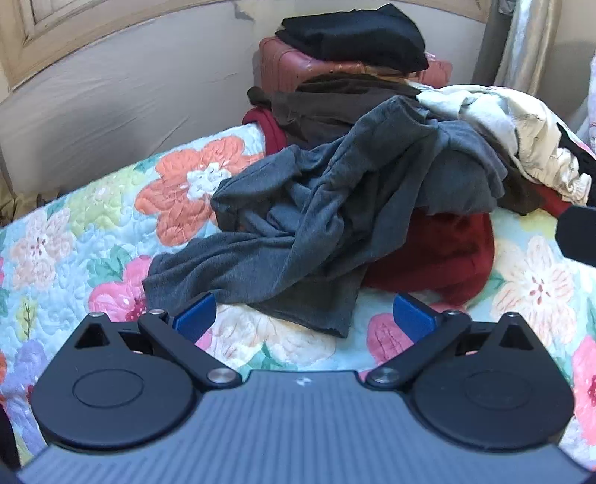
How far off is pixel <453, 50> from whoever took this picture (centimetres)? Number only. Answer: 81.9
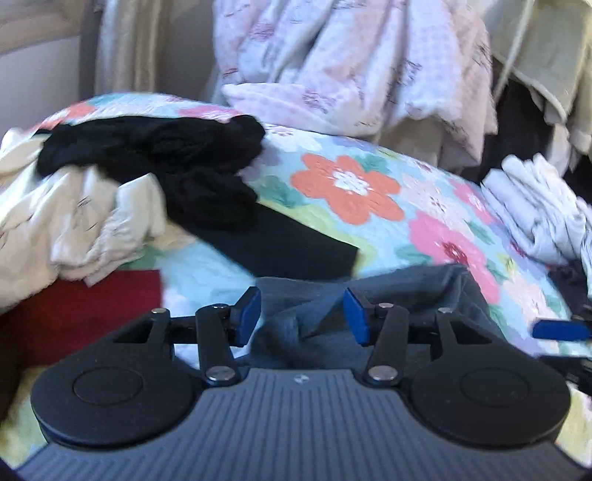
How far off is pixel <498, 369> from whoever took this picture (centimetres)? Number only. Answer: 5.1
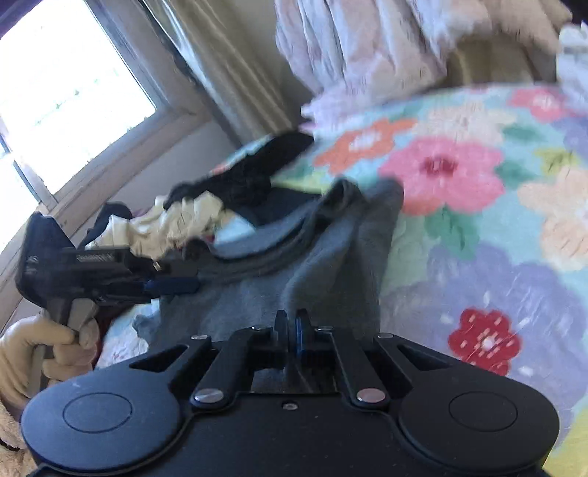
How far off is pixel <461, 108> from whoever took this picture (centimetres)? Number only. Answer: 32.7
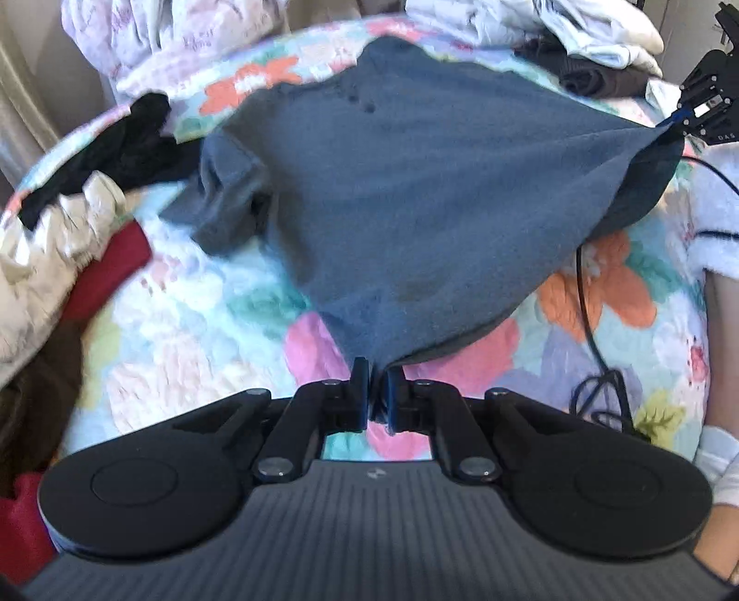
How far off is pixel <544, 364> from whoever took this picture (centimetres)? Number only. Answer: 21.7
